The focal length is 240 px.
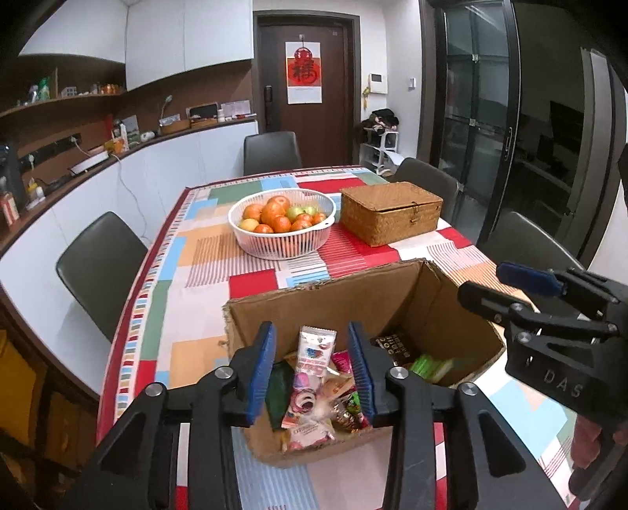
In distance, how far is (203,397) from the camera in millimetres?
65

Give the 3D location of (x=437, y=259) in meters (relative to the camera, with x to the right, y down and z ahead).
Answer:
(0.298, -0.018, 0.514)

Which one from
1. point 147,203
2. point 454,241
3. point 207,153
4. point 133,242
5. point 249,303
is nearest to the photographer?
point 249,303

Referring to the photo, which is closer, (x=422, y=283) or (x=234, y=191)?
(x=422, y=283)

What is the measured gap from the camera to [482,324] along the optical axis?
0.633 feet

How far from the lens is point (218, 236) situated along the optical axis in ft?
2.03

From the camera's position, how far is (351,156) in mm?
2272

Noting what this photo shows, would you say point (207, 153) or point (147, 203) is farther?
point (207, 153)

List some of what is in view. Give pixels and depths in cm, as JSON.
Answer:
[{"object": "patterned tablecloth", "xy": [188, 275], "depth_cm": 48.9}, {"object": "shut wicker box", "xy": [391, 212], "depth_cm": 51.1}, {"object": "open cardboard box", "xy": [393, 290], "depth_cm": 28.1}]

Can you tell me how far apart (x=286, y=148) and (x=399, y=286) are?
150.8 cm

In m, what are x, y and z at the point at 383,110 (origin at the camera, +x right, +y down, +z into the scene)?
(0.691, -1.499, 1.880)

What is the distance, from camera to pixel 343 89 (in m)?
1.92

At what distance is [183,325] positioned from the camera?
14.95 inches

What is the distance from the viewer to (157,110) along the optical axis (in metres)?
1.43

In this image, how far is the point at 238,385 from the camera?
0.254 ft

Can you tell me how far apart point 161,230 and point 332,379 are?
0.69m

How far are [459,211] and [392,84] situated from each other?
4.436 ft

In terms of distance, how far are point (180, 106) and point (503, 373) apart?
2411mm
